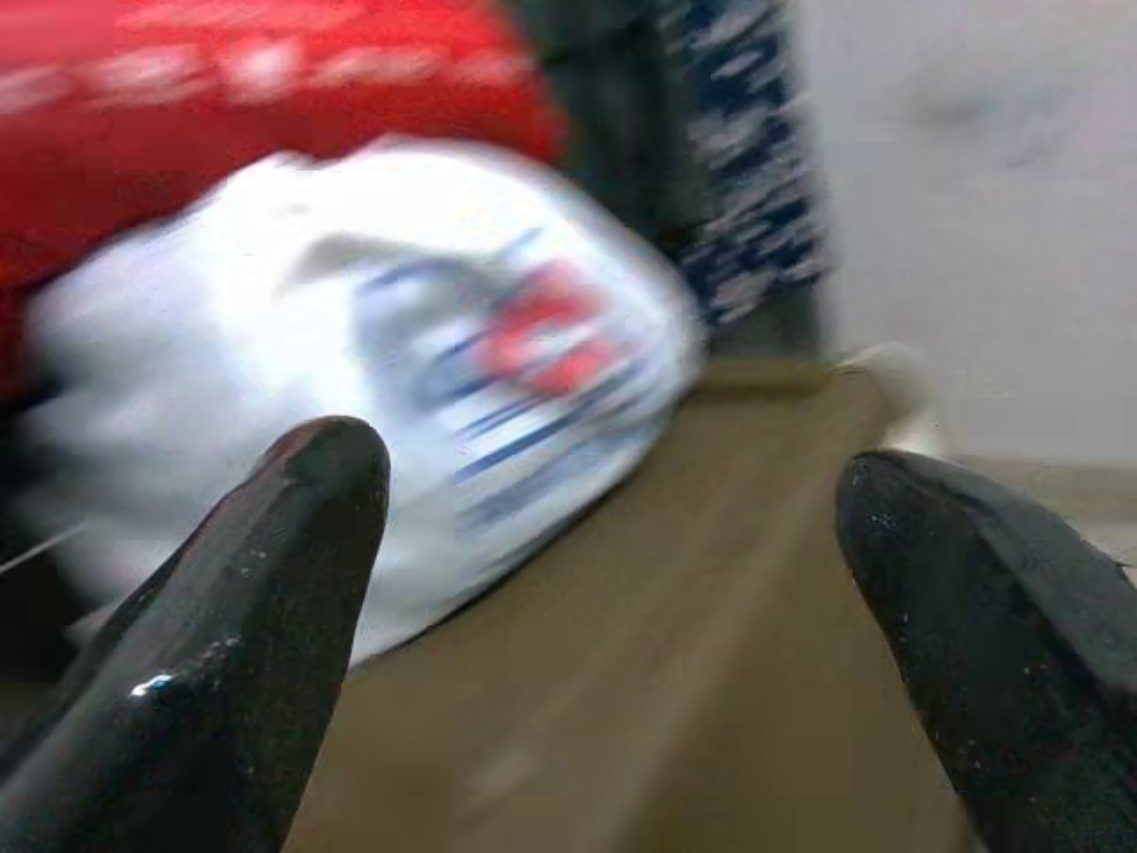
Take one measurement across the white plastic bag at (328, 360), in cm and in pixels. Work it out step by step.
True size ≈ 21.4 cm
Edges: (214, 192), (483, 587)
Size in pixels = √((483 − 214)² + (587 − 192)²) = 478 px
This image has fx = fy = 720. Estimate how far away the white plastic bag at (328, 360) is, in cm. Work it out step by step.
Depth = focal length × true size / size in pixels = 720 × 21.4 / 478 = 32.2 cm
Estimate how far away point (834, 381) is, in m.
0.403
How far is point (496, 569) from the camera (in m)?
0.315
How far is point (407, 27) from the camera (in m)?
0.402
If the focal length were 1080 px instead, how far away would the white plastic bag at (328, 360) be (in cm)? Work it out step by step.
Depth = focal length × true size / size in pixels = 1080 × 21.4 / 478 = 48.4 cm
